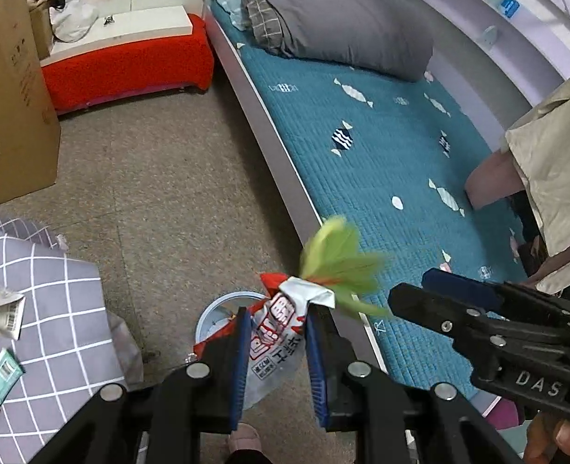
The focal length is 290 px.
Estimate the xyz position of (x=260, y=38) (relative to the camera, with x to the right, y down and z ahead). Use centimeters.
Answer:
(-8.0, -68.7, 85.0)

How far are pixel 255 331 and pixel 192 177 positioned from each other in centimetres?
107.3

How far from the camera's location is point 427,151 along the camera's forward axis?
94.1 centimetres

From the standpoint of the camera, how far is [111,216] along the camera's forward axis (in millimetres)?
925

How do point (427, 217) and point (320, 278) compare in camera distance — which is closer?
point (320, 278)

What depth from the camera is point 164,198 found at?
40.12 inches

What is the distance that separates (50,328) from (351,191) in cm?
68.9

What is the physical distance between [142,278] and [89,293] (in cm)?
73.1

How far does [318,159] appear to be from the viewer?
2.427 ft

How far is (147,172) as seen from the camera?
3.424ft

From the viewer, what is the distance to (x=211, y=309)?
657 mm

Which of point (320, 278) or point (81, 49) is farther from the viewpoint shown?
point (81, 49)

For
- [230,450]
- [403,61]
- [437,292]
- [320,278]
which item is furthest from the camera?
[403,61]

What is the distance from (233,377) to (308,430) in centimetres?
97.6

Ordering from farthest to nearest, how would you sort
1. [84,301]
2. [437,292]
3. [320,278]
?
[84,301] > [437,292] > [320,278]

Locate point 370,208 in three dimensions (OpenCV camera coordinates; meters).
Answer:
(0.222, -0.061, 0.718)

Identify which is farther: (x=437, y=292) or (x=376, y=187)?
(x=376, y=187)

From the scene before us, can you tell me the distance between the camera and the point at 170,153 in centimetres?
111.0

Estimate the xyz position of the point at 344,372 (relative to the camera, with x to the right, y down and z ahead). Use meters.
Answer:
(0.018, 0.041, 0.075)

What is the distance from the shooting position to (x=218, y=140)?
121.0cm

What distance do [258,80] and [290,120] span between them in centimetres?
21.5

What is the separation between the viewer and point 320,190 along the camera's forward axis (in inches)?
27.52

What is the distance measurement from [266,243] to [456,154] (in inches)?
34.37
